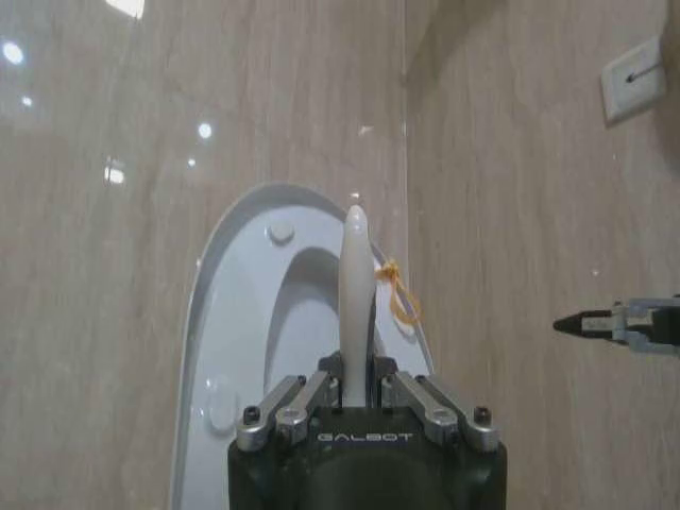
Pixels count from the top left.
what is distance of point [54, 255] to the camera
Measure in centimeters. The depth is 59.9 centimeters.
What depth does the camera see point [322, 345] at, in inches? Roughly 21.8 inches.
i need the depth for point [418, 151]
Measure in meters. Estimated at 1.132 meters.
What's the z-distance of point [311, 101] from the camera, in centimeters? Approximately 97.3 centimeters.
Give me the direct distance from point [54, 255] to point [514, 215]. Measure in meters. Estimated: 0.941 meters.
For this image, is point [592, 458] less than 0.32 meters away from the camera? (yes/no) no
